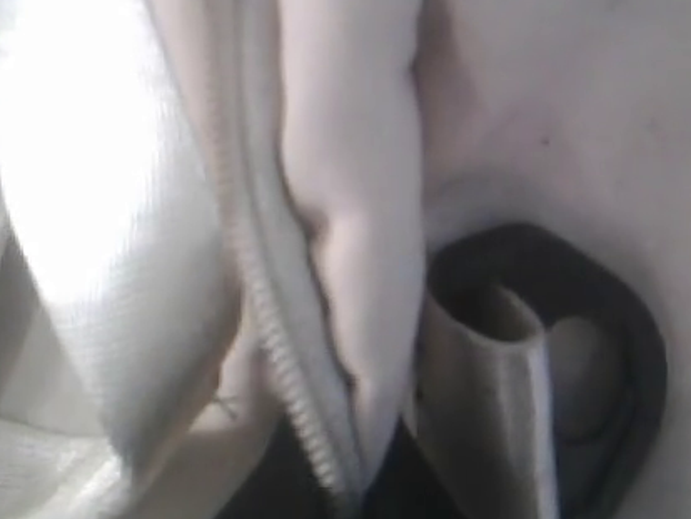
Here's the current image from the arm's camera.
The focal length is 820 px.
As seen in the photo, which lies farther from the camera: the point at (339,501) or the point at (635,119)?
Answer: the point at (635,119)
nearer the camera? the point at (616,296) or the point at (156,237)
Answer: the point at (156,237)
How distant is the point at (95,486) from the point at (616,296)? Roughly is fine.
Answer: approx. 9 centimeters
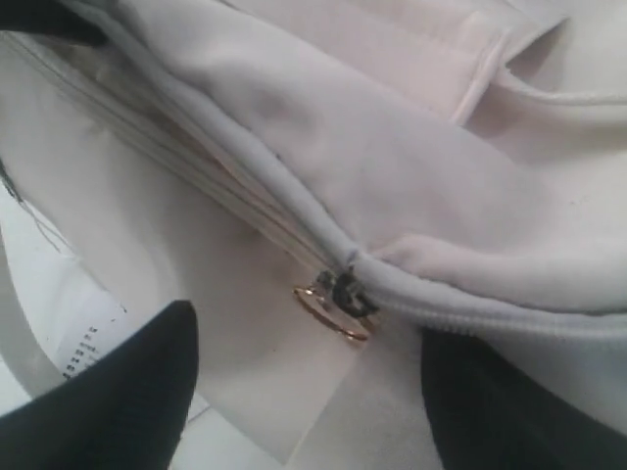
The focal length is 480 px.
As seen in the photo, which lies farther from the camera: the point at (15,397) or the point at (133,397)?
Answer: the point at (15,397)
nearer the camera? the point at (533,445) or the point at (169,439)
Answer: the point at (533,445)
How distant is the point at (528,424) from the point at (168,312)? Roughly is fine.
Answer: approx. 7 centimeters
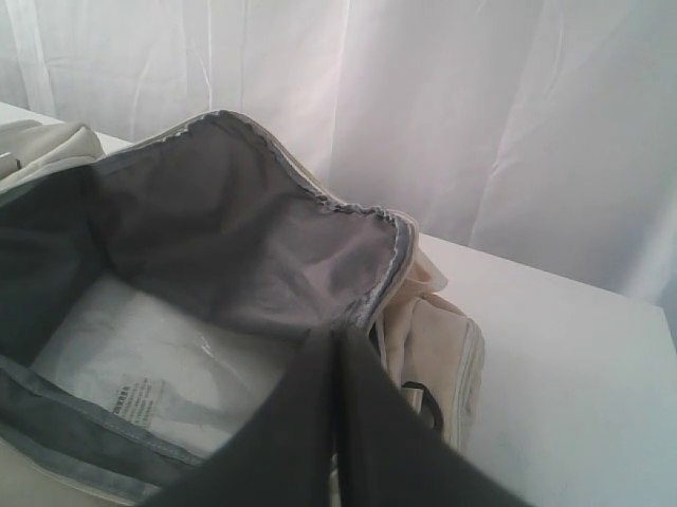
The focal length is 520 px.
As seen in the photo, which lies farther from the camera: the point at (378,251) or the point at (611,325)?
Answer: the point at (611,325)
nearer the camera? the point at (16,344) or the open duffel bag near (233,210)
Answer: the point at (16,344)
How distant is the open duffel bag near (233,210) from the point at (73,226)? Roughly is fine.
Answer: approx. 15 centimeters
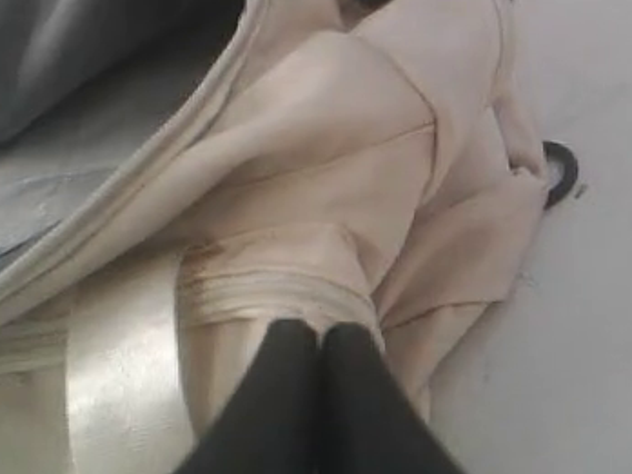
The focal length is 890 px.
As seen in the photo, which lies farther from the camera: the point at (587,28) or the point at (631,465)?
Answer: the point at (587,28)
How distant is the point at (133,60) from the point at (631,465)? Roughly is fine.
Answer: approx. 27 centimeters
